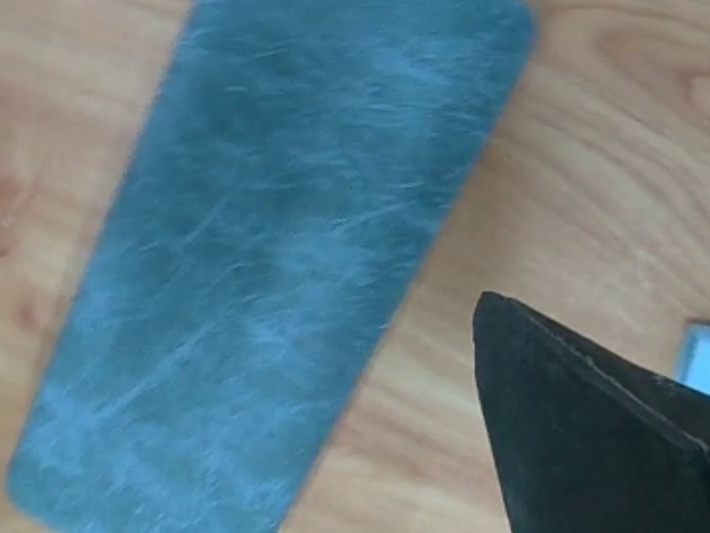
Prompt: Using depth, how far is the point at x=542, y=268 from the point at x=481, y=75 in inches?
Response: around 2.4 inches

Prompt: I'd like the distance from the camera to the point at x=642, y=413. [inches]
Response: around 3.9 inches

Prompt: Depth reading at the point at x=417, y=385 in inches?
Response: around 9.0 inches

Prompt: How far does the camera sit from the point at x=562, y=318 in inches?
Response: around 8.7 inches

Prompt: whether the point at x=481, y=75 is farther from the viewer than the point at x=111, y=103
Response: no

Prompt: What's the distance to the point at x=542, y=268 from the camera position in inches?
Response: around 8.5 inches

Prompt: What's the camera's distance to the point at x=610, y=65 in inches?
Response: around 8.0 inches

